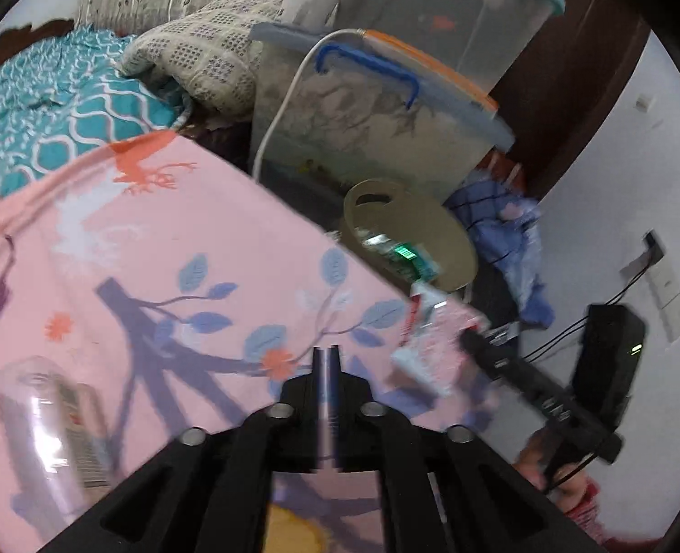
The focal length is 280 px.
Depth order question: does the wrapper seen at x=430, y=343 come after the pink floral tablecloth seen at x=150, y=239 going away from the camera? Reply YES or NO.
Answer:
NO
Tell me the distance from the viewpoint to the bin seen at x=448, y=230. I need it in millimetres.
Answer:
Estimated at 446 millimetres.
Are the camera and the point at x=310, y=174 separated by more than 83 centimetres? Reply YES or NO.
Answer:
NO
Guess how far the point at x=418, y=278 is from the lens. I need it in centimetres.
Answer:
Close to 39.6 centimetres.
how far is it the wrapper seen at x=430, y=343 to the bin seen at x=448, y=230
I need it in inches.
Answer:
About 11.9 inches apart.
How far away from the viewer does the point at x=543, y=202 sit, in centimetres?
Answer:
93.1 centimetres, roughly.
